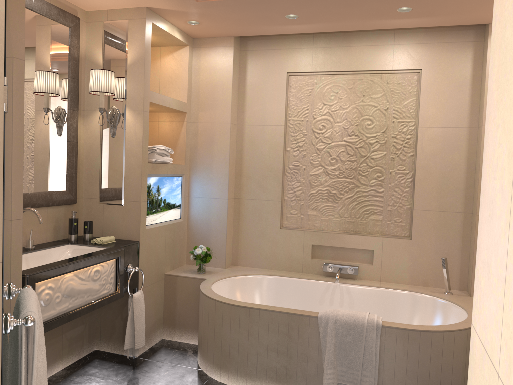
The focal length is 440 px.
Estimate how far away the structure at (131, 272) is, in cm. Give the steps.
Edges: (129, 263), (131, 296)
Physical span ≈ 22.2 cm
Span in pixels = sqrt((131 - 129)^2 + (296 - 263)^2) = 33 px
Depth = focal length * physical span / span in pixels = 440 * 22.2 / 33 = 296.0 cm
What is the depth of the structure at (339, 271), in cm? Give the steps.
Edges: (322, 270), (357, 273)
Physical span ≈ 28.1 cm
Span in pixels = sqrt((357 - 322)^2 + (273 - 270)^2) = 35 px
Depth = focal length * physical span / span in pixels = 440 * 28.1 / 35 = 353.3 cm
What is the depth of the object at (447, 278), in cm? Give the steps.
Edges: (443, 257), (448, 294)
Physical span ≈ 27.5 cm
Span in pixels = sqrt((448 - 443)^2 + (294 - 257)^2) = 37 px
Depth = focal length * physical span / span in pixels = 440 * 27.5 / 37 = 327.0 cm
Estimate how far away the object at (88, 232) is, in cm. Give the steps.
Edges: (88, 220), (87, 242)
Physical span ≈ 15.0 cm
Span in pixels = sqrt((88 - 87)^2 + (242 - 220)^2) = 22 px
Depth = focal length * physical span / span in pixels = 440 * 15.0 / 22 = 300.0 cm
